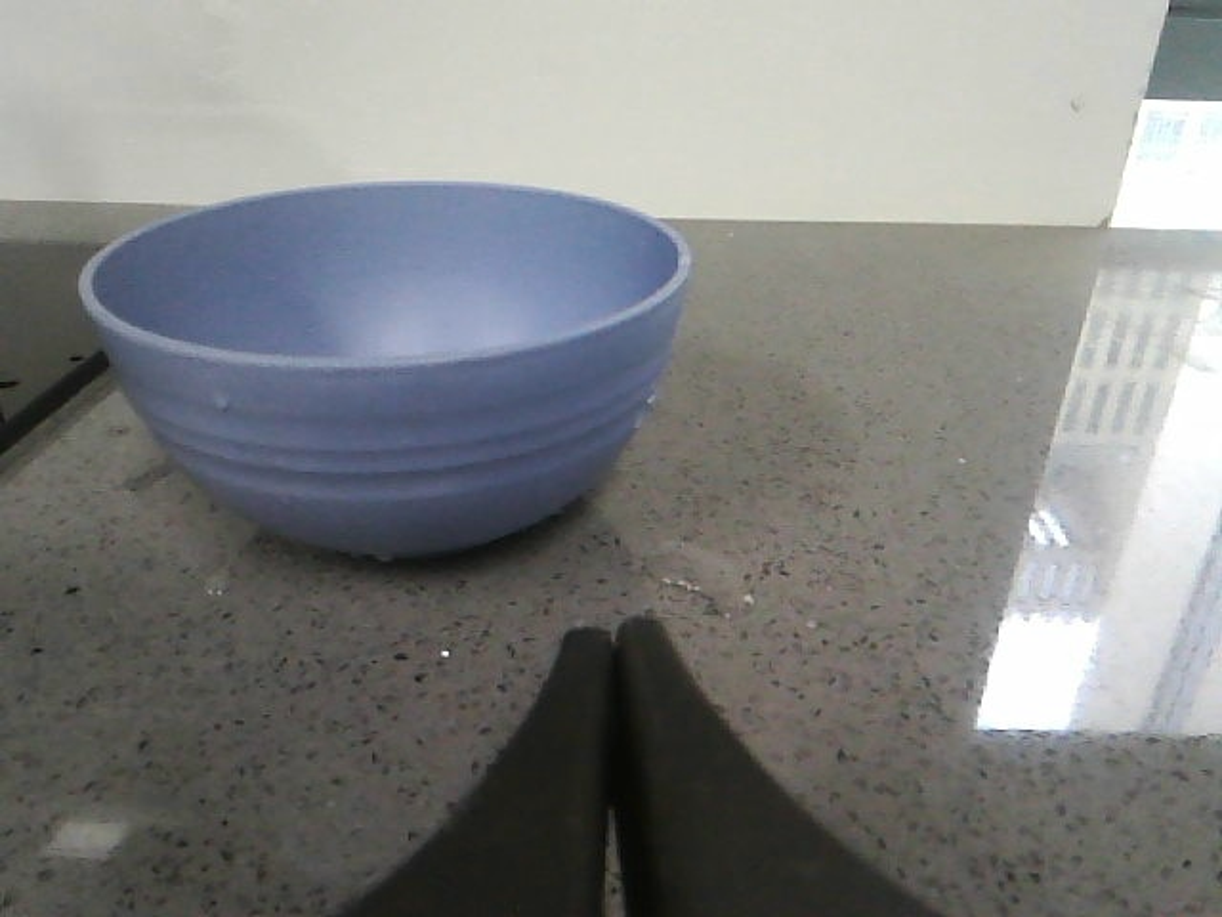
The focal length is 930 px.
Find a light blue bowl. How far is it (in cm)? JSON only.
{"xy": [392, 371], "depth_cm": 17.8}
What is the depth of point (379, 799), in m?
0.181
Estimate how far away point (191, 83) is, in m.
0.523
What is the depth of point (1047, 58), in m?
0.511
